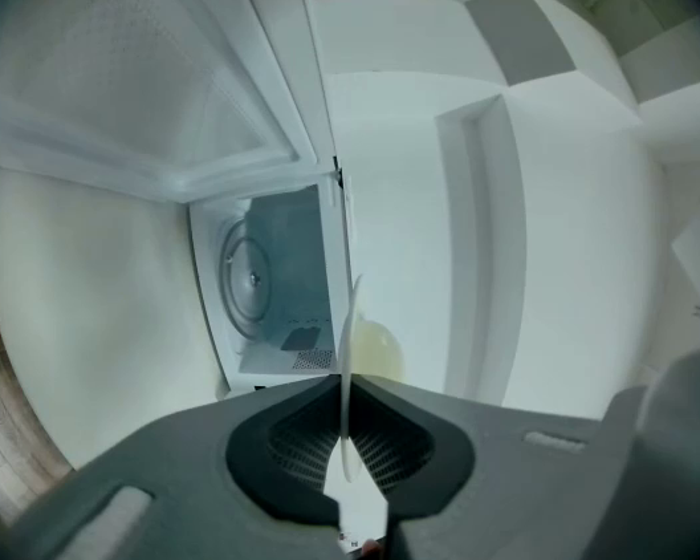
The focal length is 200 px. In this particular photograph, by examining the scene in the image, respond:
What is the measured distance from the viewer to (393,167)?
1.821 ft

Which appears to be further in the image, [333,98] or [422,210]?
[422,210]

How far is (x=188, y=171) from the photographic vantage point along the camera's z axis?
0.178m

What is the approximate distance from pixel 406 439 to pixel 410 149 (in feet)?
2.263

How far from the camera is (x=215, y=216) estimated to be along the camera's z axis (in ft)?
0.909

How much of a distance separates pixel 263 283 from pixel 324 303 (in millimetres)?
175

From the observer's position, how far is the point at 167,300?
0.745 ft

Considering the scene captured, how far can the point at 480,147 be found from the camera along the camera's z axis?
1.737 feet

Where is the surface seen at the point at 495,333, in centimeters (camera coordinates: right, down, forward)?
(50.7, 18.9, 59.9)

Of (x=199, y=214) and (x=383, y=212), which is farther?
(x=383, y=212)

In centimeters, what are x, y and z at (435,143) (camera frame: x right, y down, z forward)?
(27.3, -43.3, 53.6)

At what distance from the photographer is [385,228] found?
0.590 m

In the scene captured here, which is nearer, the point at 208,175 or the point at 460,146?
the point at 208,175

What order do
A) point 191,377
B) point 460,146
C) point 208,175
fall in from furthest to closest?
point 460,146 → point 191,377 → point 208,175

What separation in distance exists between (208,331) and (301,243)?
1.017 ft

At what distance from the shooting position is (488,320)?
0.635m

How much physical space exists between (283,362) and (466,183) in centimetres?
71.0

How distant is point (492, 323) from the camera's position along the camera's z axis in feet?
2.017

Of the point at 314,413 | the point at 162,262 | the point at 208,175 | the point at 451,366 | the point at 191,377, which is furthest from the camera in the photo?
the point at 451,366

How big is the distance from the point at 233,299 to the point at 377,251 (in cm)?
42.0

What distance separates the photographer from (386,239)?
596 mm

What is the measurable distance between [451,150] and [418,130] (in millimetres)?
124

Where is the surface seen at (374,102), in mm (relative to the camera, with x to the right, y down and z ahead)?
(69, -493, 445)
